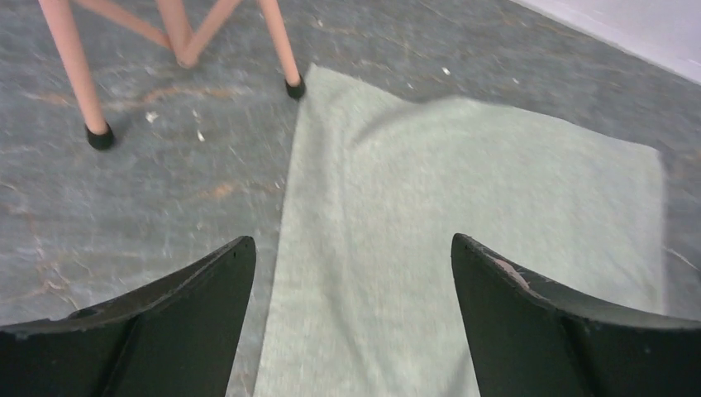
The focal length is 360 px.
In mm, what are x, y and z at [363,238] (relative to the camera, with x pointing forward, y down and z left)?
(356, 39, -7)

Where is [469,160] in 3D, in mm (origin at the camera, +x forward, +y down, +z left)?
(409, -44, -129)

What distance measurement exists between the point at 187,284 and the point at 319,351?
25.5 cm

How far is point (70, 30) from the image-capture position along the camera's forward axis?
0.699 ft

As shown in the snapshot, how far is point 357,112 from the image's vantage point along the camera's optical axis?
38.7 cm

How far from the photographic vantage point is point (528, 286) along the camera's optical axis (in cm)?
9.0

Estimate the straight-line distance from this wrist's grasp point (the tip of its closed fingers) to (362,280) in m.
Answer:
0.20

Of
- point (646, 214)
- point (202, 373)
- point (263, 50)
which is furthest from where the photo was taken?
point (646, 214)

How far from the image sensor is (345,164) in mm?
369

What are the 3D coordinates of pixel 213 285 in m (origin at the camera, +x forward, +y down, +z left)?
(0.106, 0.026, 0.042)

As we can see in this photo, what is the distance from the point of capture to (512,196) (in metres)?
0.41

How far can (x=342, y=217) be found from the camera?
0.35m

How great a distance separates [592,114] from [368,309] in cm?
40.0

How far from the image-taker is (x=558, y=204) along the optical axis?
42.6cm

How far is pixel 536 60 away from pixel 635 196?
8.65 inches

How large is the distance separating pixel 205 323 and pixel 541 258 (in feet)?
1.30

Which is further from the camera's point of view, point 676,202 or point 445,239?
point 676,202

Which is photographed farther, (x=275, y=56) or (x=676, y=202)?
(x=676, y=202)

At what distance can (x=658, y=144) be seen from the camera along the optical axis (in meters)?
0.49

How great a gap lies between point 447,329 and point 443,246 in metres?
0.08

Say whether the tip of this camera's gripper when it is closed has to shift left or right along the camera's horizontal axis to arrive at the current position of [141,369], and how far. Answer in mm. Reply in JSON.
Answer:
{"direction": "left", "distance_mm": 41}

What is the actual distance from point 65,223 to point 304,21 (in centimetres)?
30.4

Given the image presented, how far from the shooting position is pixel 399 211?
372 millimetres

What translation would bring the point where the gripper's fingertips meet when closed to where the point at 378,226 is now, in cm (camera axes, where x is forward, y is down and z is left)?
(21.4, 0.8, -2.4)

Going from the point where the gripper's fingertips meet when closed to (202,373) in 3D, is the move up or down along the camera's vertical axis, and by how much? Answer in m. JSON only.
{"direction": "down", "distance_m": 0.029}

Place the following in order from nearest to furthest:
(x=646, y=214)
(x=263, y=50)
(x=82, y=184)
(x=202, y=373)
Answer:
(x=202, y=373)
(x=82, y=184)
(x=263, y=50)
(x=646, y=214)

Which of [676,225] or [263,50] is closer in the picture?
[263,50]
